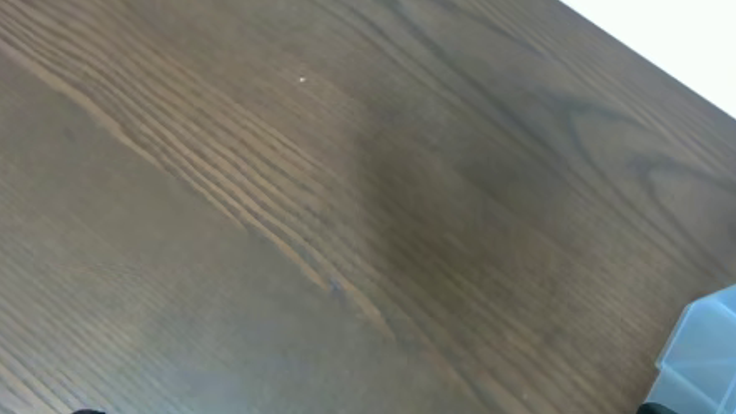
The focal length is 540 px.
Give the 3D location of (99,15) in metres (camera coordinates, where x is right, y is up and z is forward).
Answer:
(-0.221, 0.156, 0.449)

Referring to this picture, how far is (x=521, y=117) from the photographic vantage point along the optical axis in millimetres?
477

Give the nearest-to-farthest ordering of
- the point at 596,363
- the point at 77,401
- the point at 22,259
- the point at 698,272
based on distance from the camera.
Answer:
1. the point at 77,401
2. the point at 22,259
3. the point at 596,363
4. the point at 698,272

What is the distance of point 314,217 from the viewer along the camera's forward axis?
41.7cm

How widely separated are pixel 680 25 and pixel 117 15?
473 mm

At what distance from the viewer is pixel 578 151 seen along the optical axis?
47.4 cm

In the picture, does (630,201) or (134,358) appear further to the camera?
(630,201)

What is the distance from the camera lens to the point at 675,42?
0.49 meters

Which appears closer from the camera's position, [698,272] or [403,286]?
[403,286]

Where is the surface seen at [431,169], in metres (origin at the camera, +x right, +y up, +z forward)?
(0.051, 0.030, 0.446)

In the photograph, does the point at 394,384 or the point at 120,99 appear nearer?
the point at 394,384

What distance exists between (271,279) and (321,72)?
0.18m

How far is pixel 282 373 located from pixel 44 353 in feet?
0.53

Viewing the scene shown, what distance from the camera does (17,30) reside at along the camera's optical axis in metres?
0.43

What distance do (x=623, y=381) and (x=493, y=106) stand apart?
0.25 meters

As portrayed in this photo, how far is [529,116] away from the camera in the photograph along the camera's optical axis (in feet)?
1.57

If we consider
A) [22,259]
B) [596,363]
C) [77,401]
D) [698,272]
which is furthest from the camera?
[698,272]

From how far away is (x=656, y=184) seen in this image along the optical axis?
0.47 m

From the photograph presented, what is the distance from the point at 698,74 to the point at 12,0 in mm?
590

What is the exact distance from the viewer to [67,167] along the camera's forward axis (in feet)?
1.31

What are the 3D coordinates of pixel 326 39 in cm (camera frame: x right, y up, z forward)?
(-3.6, 14.3, 47.4)

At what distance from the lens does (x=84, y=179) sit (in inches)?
15.73

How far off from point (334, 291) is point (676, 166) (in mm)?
325
